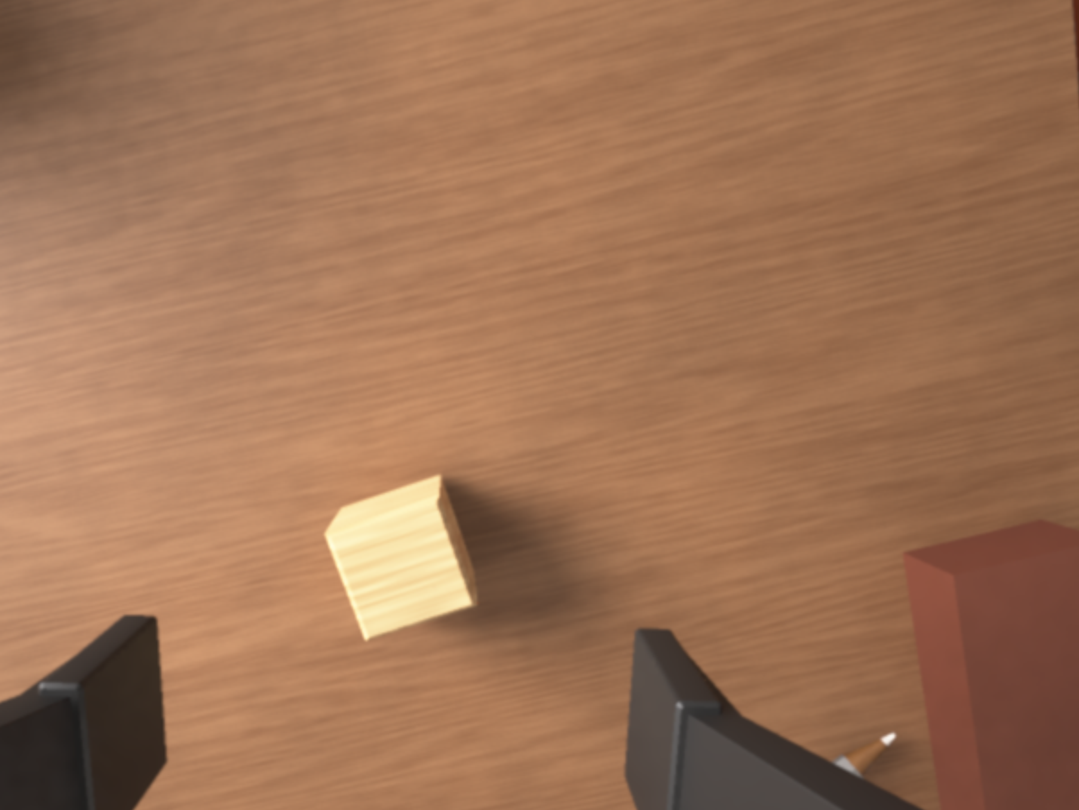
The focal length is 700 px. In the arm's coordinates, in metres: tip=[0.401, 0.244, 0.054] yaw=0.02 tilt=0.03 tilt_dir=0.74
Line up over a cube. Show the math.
Cube: pixel (402, 558)
Where the gripper would land: (413, 571)
Offset right in the picture: about -0.002 m
Offset up in the picture: about 0.003 m
Picture right, in the arm's axes = (cos(yaw), sin(yaw)) = (cos(0.02), sin(0.02)) = (1.000, 0.020)
Picture up, in the arm's axes = (-sin(yaw), cos(yaw)) = (-0.020, 1.000)
Move = offset right * picture right + offset up * picture up = -0.002 * (1.000, 0.020) + 0.003 * (-0.020, 1.000) = (-0.002, 0.003) m
Target = tip + move = (0.401, 0.244) + (-0.002, 0.003) = (0.399, 0.247) m
Distance to move = sqrt((-0.002)^2 + 0.003^2) = 0.004 m
Lined up already (within 0.02 m)? 0.004 < 0.02, so yes
